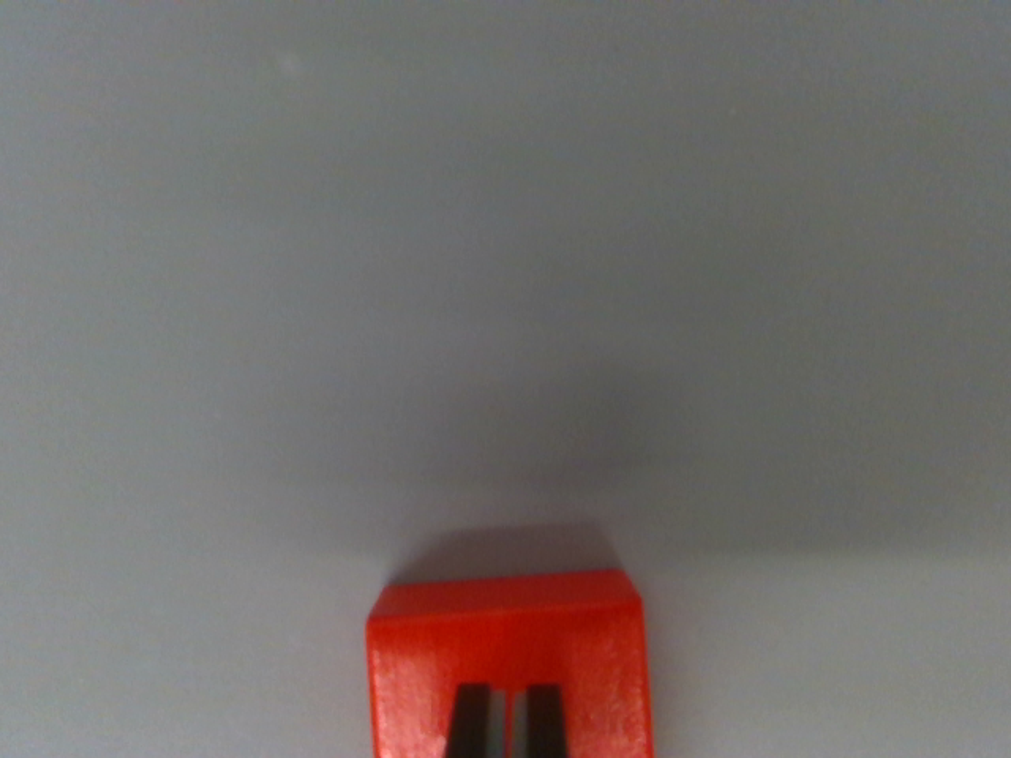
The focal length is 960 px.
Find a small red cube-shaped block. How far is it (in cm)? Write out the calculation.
Location: (566, 630)
Endpoints: (370, 679), (645, 662)
Size in the image = √((645 - 370)² + (679 - 662)²) = 276 px
Actual size ≈ 4.3 cm
Depth = focal length × actual size / size in the image = 960 × 4.3 / 276 = 15.0 cm
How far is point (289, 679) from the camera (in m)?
0.172
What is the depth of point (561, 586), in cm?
16.5
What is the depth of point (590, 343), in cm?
17.0
